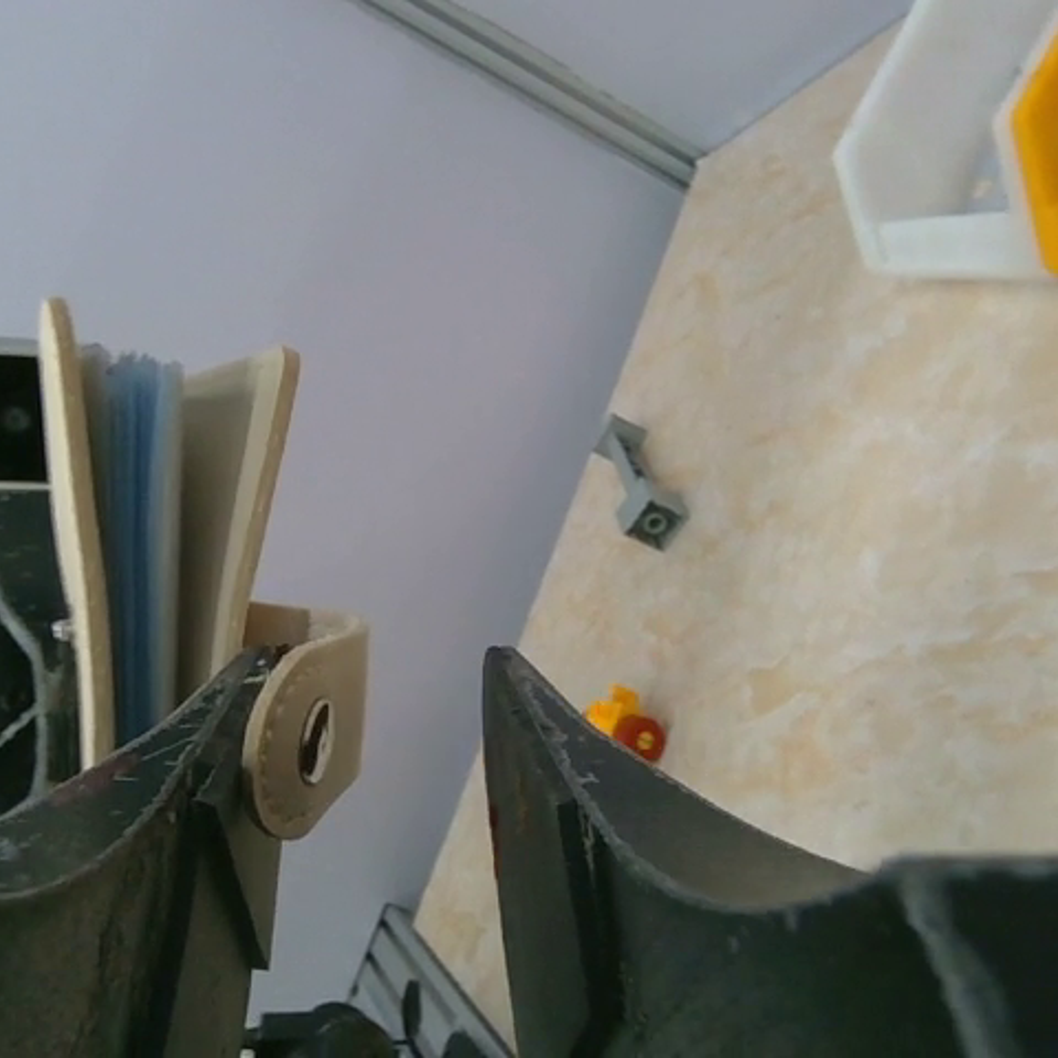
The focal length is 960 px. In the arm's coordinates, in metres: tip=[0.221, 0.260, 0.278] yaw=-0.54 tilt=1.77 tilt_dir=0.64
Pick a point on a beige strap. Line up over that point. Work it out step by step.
Beige strap: at (305, 732)
Going straight down, the gripper lands at: (380, 666)
Error right in the picture ≈ -0.002 m
Error up in the picture ≈ -0.021 m
Picture right, in the arm's axes = (cos(yaw), sin(yaw)) = (cos(-0.54), sin(-0.54)) = (0.858, -0.514)
Picture up, in the arm's axes = (-sin(yaw), cos(yaw)) = (0.514, 0.858)
Move = error right * picture right + error up * picture up = -0.002 * (0.858, -0.514) + (-0.021) * (0.514, 0.858) = (-0.013, -0.017) m
Target = tip + move = (0.221, 0.260) + (-0.013, -0.017) = (0.208, 0.243) m
Distance to move = sqrt((-0.013)^2 + (-0.017)^2) = 0.021 m
Lined up before moving (within 0.02 m)? 0.021 >= 0.02, so no
